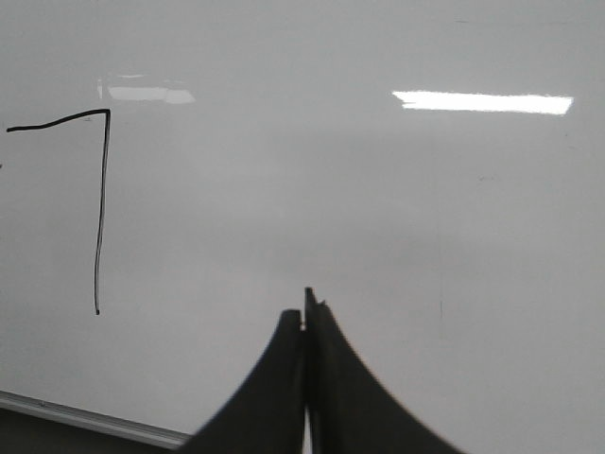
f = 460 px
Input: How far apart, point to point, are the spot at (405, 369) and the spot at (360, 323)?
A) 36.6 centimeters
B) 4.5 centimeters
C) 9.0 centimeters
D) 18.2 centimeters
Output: B
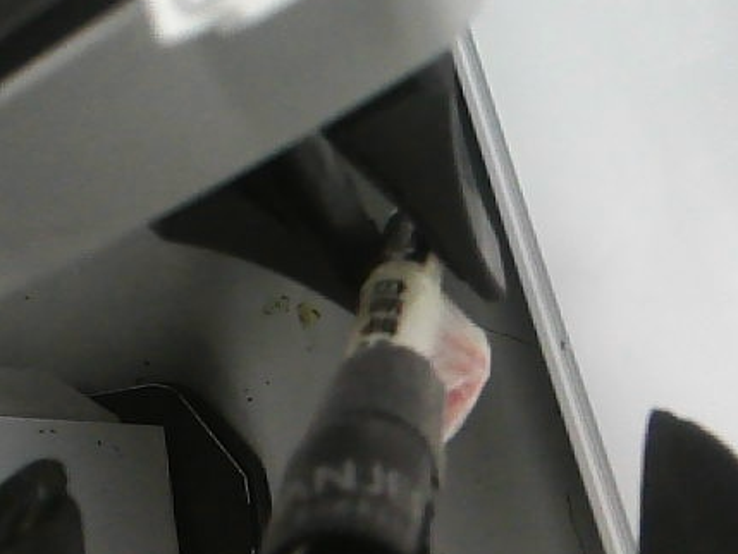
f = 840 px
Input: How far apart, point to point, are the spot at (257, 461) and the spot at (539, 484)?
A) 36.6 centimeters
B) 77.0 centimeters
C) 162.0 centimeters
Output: A
